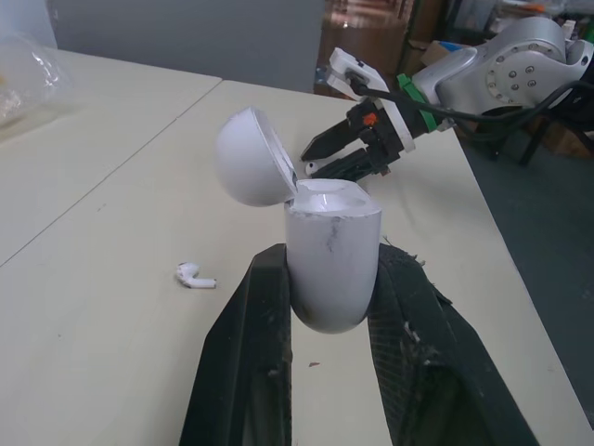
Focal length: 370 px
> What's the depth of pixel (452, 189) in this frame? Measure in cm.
40.7 cm.
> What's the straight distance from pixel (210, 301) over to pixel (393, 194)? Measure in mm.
About 223 mm, straight-line.
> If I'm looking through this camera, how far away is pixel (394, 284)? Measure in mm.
The depth is 71 mm.
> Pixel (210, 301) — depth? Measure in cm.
That's 24.6 cm.
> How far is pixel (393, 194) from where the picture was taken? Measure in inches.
The camera is 14.9 in from pixel (393, 194).
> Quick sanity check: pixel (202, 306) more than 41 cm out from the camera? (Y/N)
N
